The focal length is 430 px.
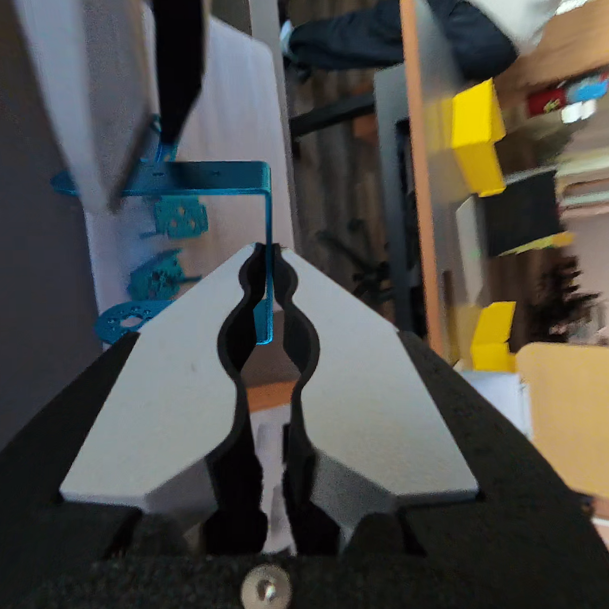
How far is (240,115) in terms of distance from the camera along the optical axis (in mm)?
464

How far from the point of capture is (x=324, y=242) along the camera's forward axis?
7.211 ft

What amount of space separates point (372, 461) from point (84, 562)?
0.04 meters

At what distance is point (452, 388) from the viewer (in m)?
0.08

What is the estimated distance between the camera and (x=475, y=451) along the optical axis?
0.238 ft

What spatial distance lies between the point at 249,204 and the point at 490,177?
1.18 m

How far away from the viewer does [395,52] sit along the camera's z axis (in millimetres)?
1503

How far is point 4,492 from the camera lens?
0.203 feet

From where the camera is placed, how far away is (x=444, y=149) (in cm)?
121.6

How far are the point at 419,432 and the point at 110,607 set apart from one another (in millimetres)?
51

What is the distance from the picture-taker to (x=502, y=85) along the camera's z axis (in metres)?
2.15

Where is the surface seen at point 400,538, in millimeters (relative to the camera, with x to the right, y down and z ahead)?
(13, 32, 60)

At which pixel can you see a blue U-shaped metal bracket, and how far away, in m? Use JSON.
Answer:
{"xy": [205, 172], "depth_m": 0.124}

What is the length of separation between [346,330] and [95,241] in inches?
10.97

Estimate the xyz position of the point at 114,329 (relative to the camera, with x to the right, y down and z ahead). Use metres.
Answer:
(-0.121, 0.016, 0.265)
